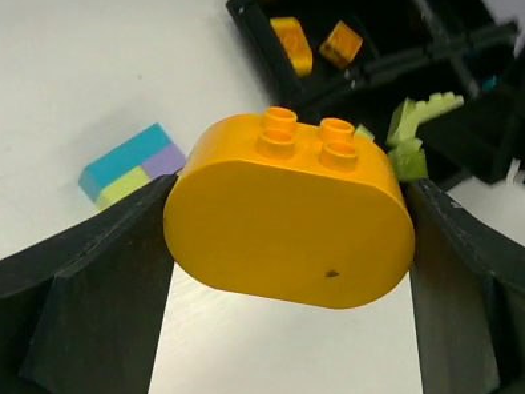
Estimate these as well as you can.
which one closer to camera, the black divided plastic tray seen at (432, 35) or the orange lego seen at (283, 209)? In the depth comparison of the black divided plastic tray seen at (432, 35) and the orange lego seen at (283, 209), the closer one is the orange lego.
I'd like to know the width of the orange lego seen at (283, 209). The real width of the orange lego seen at (283, 209) is roughly 2 inches.
